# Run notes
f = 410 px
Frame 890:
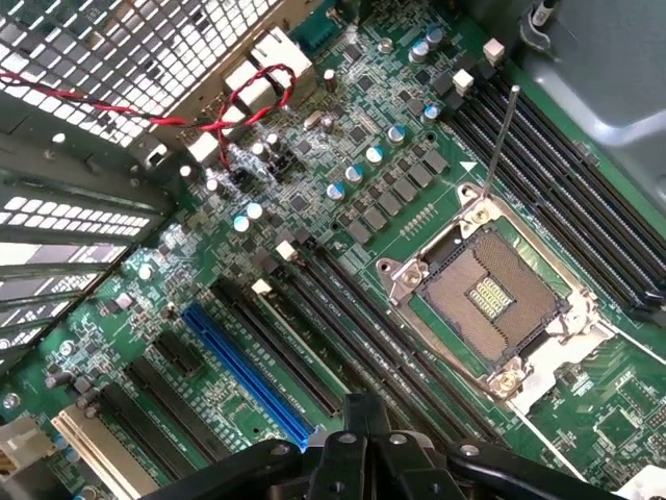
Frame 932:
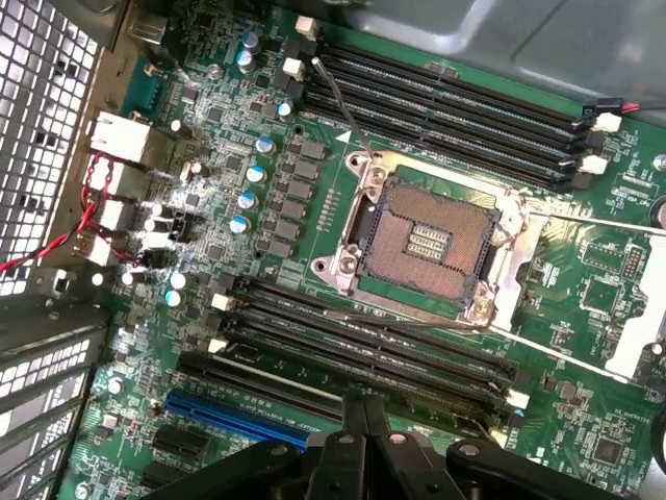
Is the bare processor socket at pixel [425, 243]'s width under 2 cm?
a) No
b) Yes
a)
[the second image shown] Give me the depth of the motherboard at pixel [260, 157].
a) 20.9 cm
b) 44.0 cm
a)
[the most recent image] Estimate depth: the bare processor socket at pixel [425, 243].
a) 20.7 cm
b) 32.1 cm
a)
